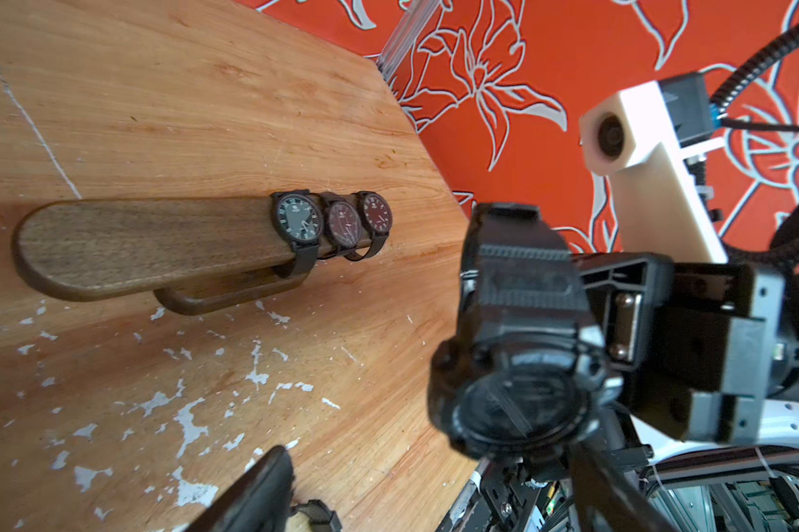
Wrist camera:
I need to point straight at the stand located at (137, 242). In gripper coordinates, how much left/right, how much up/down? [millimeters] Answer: Move the gripper 166 millimeters to the left and 22 millimeters up.
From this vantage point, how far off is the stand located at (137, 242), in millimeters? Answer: Its depth is about 183 millimeters.
